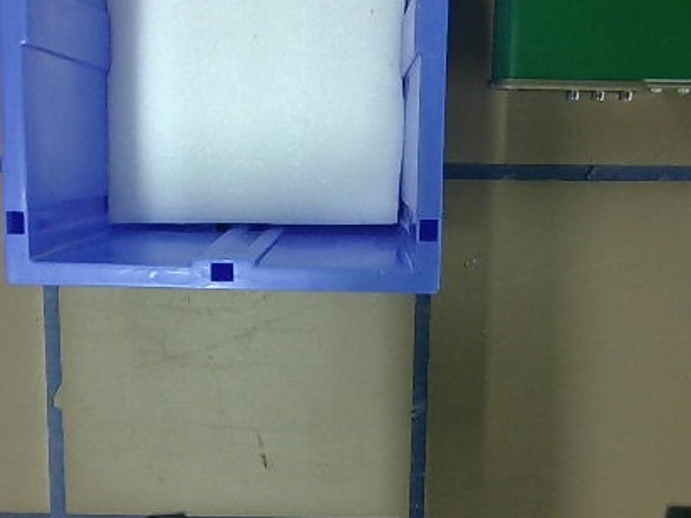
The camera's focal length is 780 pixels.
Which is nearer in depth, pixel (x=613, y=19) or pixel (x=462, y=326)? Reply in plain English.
pixel (x=613, y=19)
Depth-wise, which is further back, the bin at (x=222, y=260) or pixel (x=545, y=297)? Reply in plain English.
Pixel (x=545, y=297), it's more distant.
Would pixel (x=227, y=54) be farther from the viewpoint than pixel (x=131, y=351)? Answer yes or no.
No
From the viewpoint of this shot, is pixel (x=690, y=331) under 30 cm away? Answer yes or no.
No
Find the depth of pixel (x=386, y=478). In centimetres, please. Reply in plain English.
Somewhere near 52.4 cm.
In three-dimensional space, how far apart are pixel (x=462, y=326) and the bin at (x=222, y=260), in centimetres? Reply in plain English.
I get 19.7 cm.
